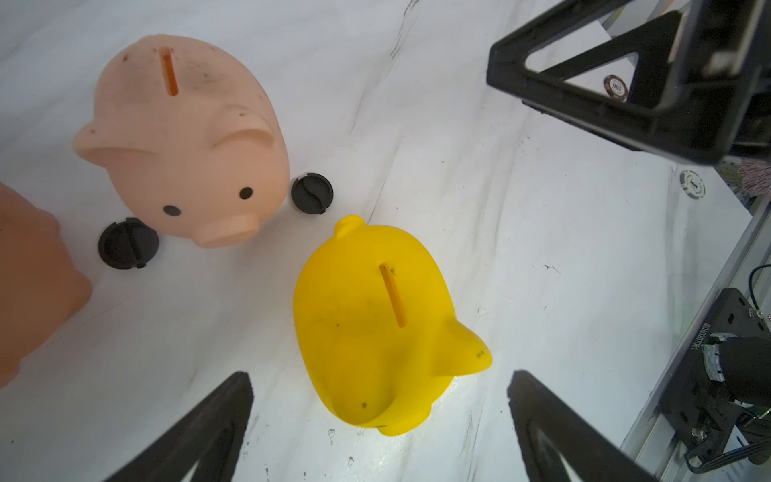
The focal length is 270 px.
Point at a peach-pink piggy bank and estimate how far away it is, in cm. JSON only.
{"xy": [183, 137], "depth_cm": 13.0}
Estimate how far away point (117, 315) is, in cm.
18.8
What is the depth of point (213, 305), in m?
0.203
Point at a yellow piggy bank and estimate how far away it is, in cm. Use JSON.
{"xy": [386, 345], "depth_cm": 12.7}
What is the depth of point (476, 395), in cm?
23.6
